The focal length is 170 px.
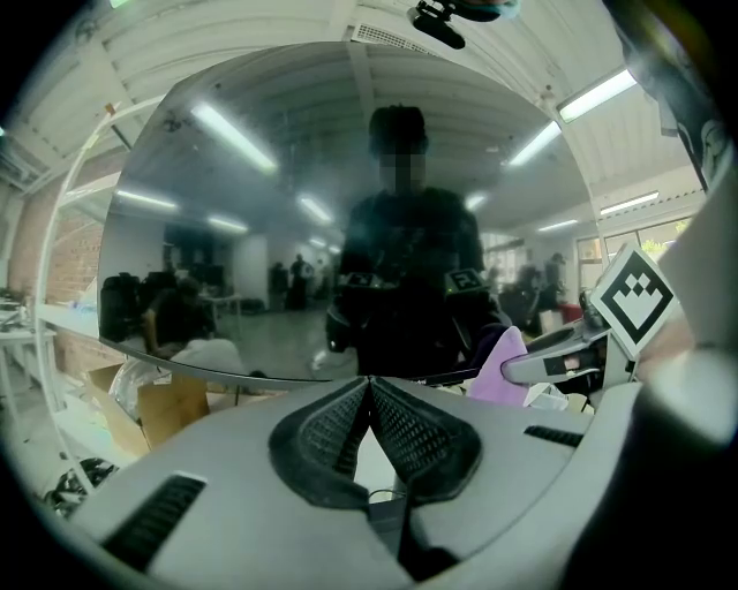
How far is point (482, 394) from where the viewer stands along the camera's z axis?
18.5cm

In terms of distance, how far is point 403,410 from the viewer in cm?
7.2

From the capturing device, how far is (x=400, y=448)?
0.068 meters

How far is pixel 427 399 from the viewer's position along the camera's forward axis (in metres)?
0.069

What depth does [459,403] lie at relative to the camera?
6.3 cm

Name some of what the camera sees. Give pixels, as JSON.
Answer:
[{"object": "screen", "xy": [290, 220]}]
